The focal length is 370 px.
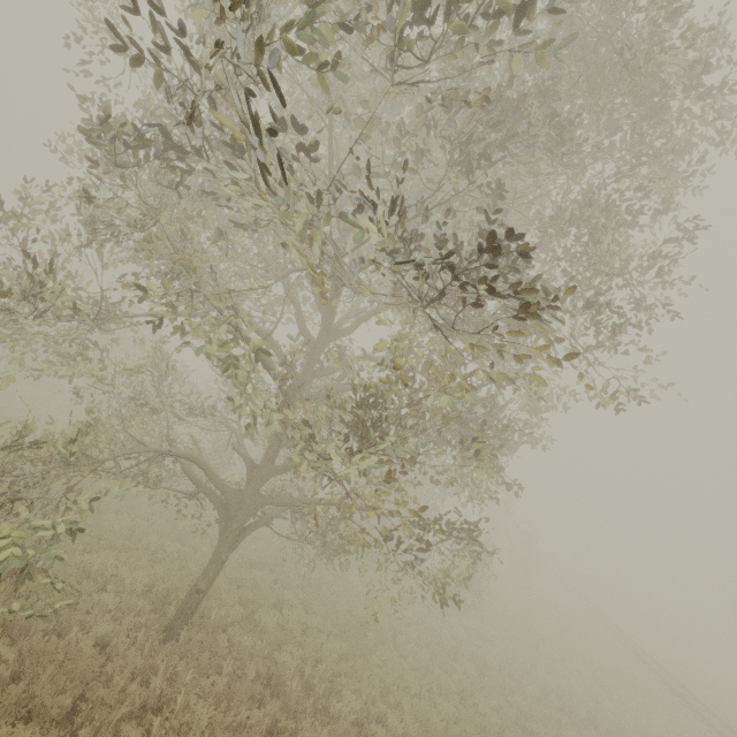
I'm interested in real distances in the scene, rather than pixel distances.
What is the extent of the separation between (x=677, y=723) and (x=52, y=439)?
25771mm

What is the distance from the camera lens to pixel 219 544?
335 inches

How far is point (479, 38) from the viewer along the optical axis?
6133 millimetres

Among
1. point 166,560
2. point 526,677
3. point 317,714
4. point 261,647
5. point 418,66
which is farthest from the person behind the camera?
point 526,677

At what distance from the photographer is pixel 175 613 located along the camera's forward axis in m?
8.16

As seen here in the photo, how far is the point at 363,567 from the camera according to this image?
7.41m

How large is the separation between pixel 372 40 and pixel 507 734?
15.2 meters

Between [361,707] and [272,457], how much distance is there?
6159mm

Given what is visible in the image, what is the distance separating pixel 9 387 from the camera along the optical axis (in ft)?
62.0

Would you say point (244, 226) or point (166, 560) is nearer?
point (244, 226)

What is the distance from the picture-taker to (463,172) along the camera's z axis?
5.76 m

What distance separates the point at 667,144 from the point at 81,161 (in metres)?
12.3

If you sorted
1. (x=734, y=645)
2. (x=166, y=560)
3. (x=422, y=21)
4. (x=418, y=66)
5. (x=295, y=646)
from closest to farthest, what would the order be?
(x=422, y=21) < (x=418, y=66) < (x=295, y=646) < (x=166, y=560) < (x=734, y=645)

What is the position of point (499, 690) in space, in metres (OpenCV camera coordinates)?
(4.39, 10.82, 12.39)

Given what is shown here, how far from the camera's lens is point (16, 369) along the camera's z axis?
633 cm

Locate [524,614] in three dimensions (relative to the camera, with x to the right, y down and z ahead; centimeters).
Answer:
(963, 1517, 2273)

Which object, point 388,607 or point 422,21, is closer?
point 422,21

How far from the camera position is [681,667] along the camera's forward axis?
28.7 meters

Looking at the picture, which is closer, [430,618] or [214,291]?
[214,291]

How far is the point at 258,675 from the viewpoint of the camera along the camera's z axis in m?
8.31

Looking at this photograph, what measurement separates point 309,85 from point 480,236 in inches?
282

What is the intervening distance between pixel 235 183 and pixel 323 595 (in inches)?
508
